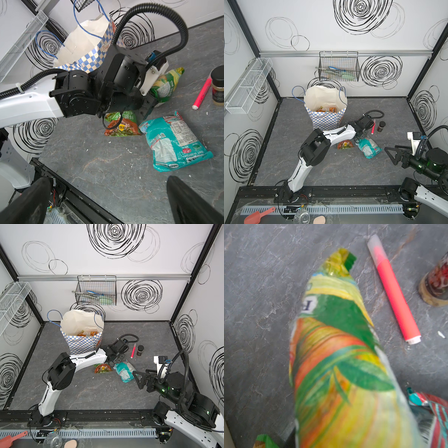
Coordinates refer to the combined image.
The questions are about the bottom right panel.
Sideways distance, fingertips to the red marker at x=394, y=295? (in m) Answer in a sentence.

Relative to the jaws, the side-to-side position of the red marker at x=394, y=295 is 0.074 m to the right.

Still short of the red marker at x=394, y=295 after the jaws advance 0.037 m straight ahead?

Yes.

